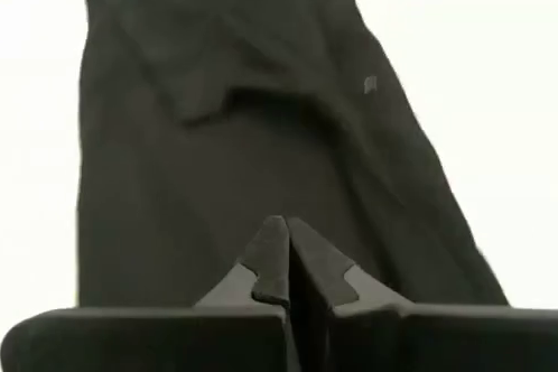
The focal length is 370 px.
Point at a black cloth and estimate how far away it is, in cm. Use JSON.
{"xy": [249, 123], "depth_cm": 25.7}
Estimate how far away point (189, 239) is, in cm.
22.3
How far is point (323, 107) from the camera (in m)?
0.246
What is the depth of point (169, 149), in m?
0.255
